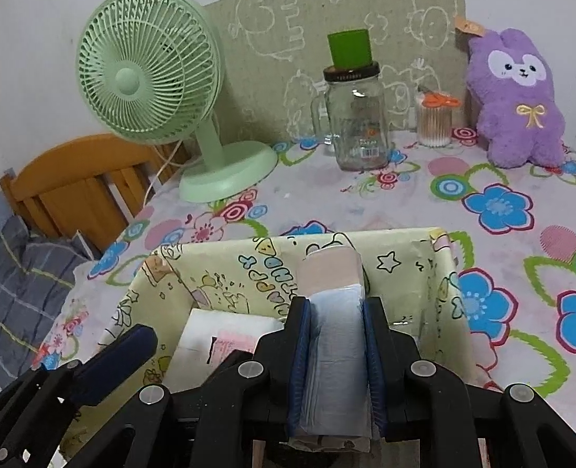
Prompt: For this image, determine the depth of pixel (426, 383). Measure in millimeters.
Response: ~69 mm

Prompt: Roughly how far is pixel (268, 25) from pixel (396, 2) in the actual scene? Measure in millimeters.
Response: ~210 mm

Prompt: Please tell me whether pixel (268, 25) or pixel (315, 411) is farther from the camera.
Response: pixel (268, 25)

